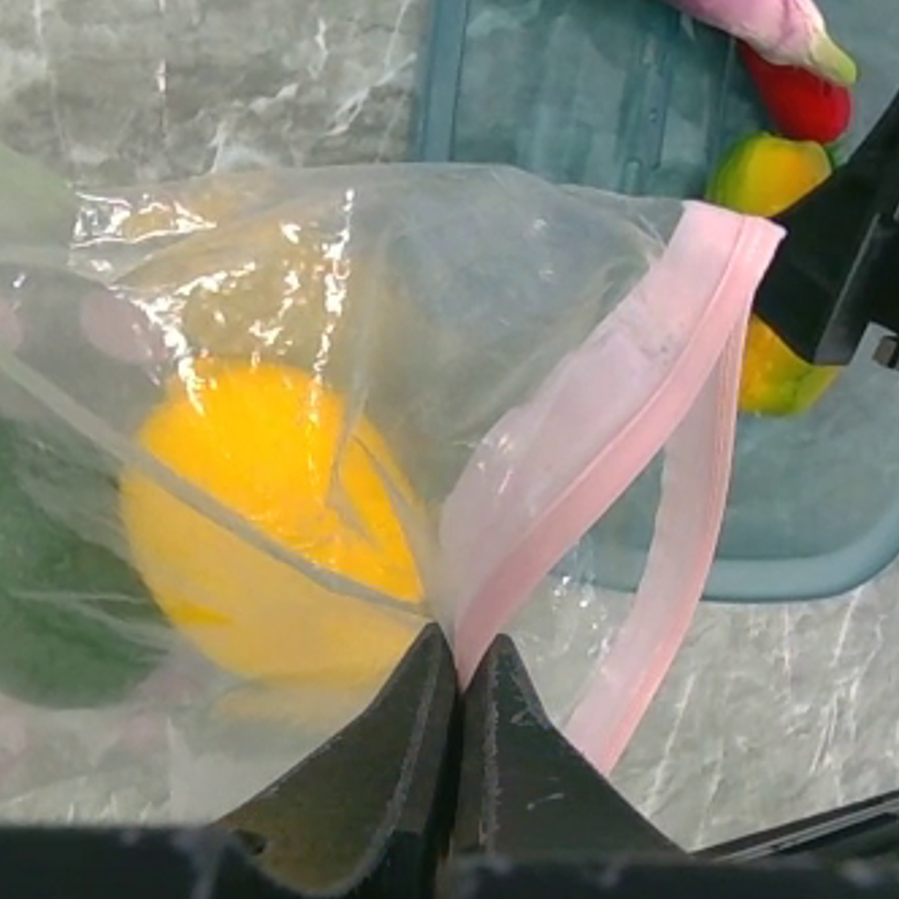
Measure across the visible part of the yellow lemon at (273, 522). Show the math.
Physical size: about 7.1 cm
Edges: (123, 522), (402, 522)
Size in the image = 402 - 123 = 279 px
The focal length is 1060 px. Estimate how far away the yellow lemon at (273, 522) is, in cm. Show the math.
Depth = focal length * physical size / size in the image = 1060 * 7.1 / 279 = 27.0 cm
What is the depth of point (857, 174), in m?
0.331
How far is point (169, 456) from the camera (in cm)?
26.2
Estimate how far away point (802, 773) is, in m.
0.530
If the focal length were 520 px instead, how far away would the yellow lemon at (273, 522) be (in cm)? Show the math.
Depth = focal length * physical size / size in the image = 520 * 7.1 / 279 = 13.2 cm
